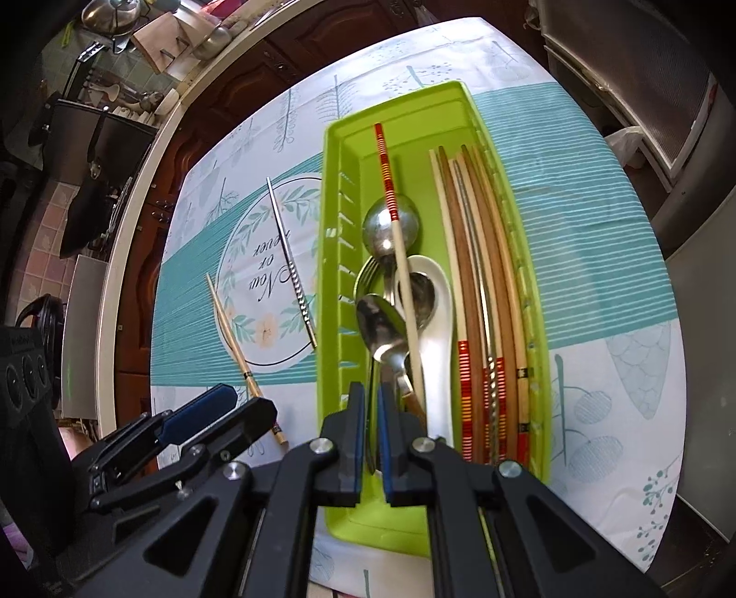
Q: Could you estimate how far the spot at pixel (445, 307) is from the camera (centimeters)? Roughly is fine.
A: 16
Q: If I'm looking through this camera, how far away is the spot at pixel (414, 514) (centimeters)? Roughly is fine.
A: 15
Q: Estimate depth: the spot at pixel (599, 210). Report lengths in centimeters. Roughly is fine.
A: 13
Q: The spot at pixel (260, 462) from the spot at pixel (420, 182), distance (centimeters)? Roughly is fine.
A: 28
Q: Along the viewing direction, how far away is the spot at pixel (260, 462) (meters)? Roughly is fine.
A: 0.23
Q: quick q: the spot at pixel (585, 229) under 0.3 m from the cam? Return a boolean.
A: true
